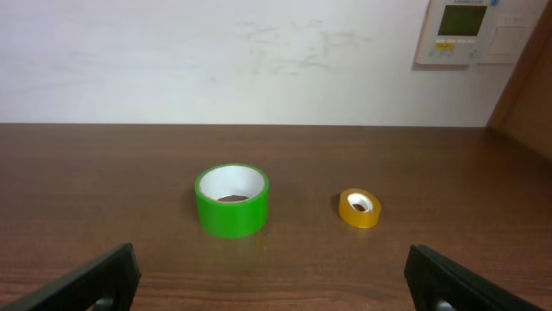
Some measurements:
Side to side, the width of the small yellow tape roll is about 51 millimeters.
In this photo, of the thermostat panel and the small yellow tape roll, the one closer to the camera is the small yellow tape roll.
